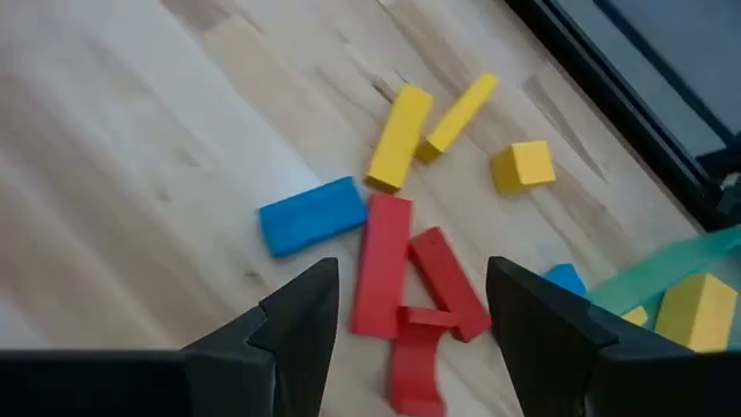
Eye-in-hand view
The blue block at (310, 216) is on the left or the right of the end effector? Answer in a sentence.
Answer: To grasp the blue block at (310, 216), the jaws have to slide left.
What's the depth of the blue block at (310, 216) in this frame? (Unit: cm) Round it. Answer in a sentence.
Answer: In this image, the depth of the blue block at (310, 216) is roughly 22 cm.
